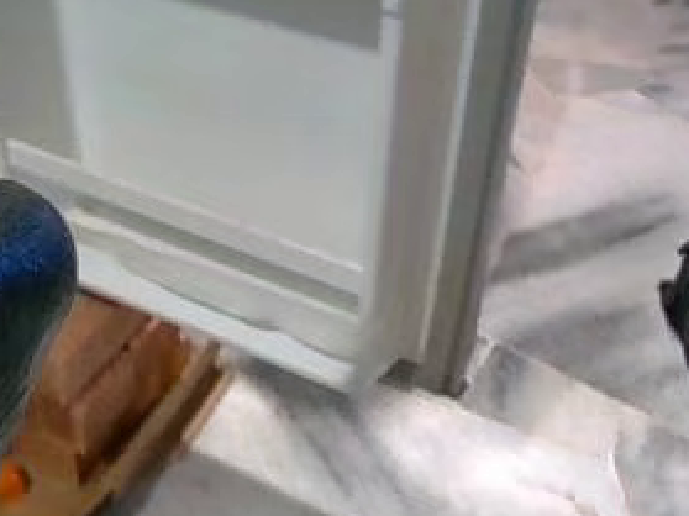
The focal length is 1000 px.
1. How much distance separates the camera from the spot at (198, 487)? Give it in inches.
41.5 in.
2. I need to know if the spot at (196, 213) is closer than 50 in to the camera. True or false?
True.
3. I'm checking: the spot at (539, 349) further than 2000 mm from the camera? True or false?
False.
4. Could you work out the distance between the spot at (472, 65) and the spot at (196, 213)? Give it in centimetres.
30.3 cm.
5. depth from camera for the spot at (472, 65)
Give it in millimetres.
620 mm.
